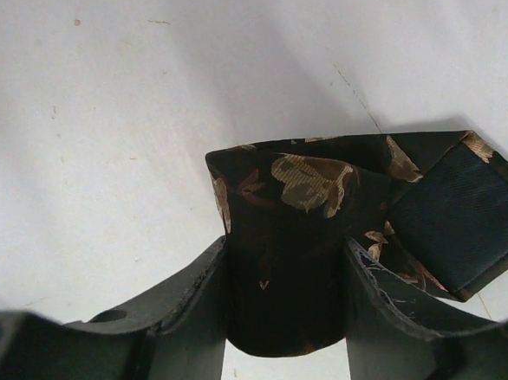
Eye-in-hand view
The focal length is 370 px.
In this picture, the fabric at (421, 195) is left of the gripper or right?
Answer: Right.
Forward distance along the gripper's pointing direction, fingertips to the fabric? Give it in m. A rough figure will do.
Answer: 0.03m.
